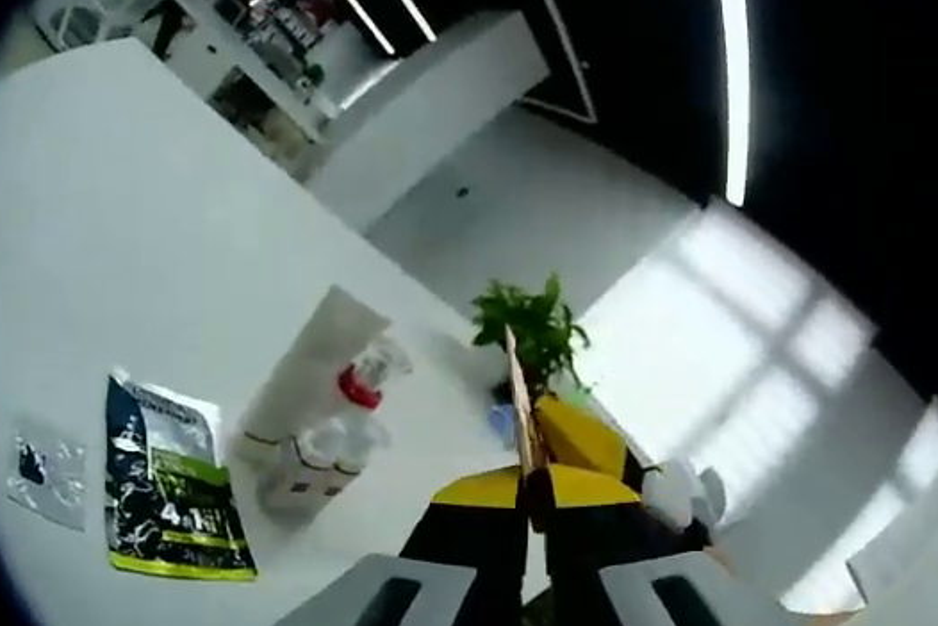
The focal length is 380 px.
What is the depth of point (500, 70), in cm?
254.6
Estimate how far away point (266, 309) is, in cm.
43.5
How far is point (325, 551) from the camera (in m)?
0.240
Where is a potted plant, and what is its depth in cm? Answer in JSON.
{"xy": [544, 329], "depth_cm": 111.6}
